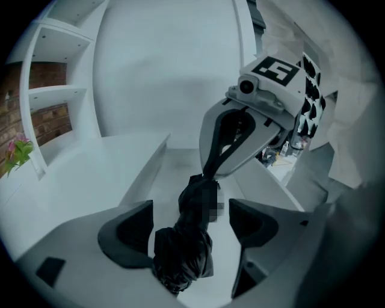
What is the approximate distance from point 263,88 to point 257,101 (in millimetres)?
27

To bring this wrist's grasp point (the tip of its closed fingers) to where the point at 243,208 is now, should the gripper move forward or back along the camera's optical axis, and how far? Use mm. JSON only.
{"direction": "back", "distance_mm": 65}

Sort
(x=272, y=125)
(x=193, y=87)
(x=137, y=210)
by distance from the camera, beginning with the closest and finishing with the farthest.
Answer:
(x=137, y=210)
(x=272, y=125)
(x=193, y=87)

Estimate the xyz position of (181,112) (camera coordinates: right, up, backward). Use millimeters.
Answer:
(-68, 242, -495)

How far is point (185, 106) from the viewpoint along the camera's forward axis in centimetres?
48.1

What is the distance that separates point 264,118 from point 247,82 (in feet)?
0.197

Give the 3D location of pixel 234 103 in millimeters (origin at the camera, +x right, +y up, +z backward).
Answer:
(66, 79, -125)

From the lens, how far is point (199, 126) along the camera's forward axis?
1.744 feet

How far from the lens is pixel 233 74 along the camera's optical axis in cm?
39.6

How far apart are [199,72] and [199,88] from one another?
9.7 centimetres

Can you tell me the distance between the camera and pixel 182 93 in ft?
1.463

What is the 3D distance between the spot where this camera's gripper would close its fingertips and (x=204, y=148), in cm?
6.2

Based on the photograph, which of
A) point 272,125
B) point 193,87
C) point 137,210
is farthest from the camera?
point 193,87

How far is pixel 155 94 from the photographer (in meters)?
0.438

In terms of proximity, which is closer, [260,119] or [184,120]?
[260,119]

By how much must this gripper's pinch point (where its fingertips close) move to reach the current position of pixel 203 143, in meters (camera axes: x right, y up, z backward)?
(0.006, 0.069, -0.013)

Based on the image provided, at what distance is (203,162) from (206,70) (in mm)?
547

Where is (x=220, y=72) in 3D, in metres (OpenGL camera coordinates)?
(0.156, 0.456, -0.394)

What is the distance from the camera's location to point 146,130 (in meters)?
0.529

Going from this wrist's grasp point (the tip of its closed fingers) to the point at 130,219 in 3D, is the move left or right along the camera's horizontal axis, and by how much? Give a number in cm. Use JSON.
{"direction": "left", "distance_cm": 3.9}

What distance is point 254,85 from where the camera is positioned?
10.0cm

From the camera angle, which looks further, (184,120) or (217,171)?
(184,120)

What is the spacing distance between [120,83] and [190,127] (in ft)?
1.727

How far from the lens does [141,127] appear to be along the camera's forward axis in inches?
20.47

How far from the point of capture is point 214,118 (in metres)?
0.128

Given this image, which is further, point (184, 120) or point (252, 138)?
point (184, 120)

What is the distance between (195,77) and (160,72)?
7.81 inches
